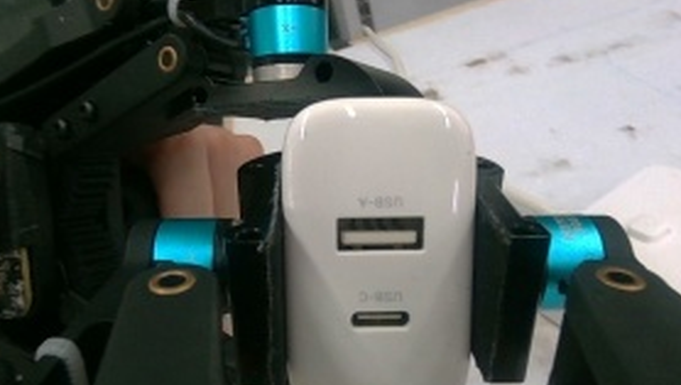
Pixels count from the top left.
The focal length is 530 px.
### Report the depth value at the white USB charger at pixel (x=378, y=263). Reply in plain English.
In camera coordinates, the white USB charger at pixel (x=378, y=263) has a depth of 8.5cm.

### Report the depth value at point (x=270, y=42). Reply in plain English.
In camera coordinates, point (x=270, y=42) has a depth of 9.7cm.

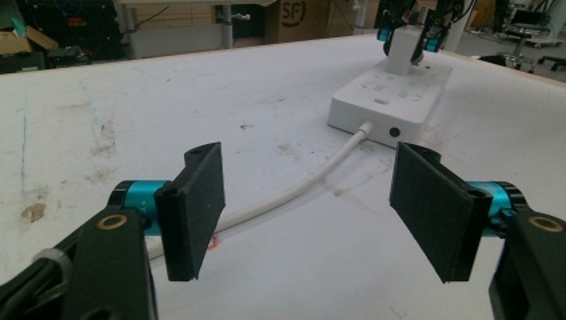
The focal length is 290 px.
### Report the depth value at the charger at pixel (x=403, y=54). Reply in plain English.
In camera coordinates, the charger at pixel (x=403, y=54) has a depth of 33.7cm.

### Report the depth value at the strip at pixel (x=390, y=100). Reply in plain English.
In camera coordinates, the strip at pixel (x=390, y=100) has a depth of 28.0cm.

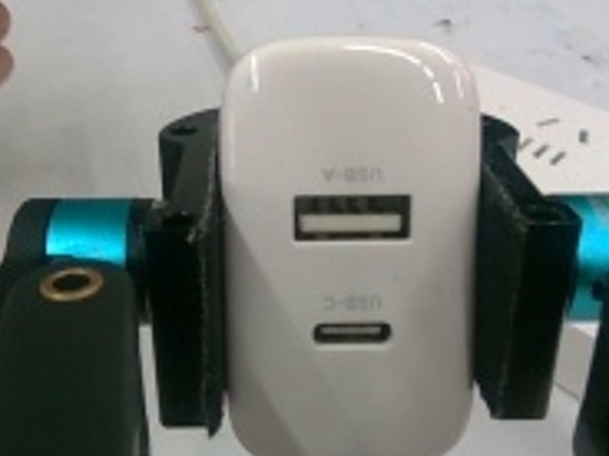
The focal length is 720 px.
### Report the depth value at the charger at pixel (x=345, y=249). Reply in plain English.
In camera coordinates, the charger at pixel (x=345, y=249) has a depth of 8.9cm.

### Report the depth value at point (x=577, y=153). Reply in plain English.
In camera coordinates, point (x=577, y=153) has a depth of 23.8cm.

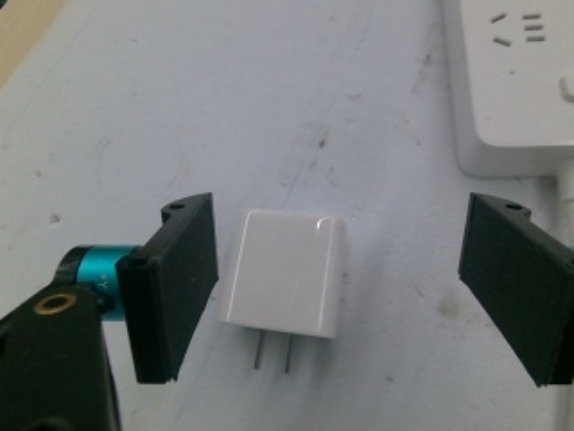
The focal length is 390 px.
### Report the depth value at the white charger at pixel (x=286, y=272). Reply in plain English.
In camera coordinates, the white charger at pixel (x=286, y=272) has a depth of 15.6cm.

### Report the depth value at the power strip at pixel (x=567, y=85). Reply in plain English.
In camera coordinates, the power strip at pixel (x=567, y=85) has a depth of 15.5cm.

